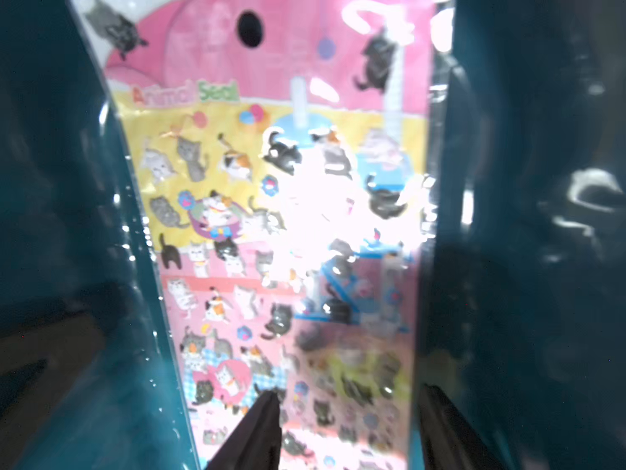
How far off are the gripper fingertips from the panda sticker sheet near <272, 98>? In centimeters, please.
9.5 centimeters

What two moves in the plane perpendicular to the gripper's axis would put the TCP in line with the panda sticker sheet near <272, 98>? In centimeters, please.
2.4 centimeters left and 8.7 centimeters up

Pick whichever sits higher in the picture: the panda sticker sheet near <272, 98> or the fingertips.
the panda sticker sheet near <272, 98>

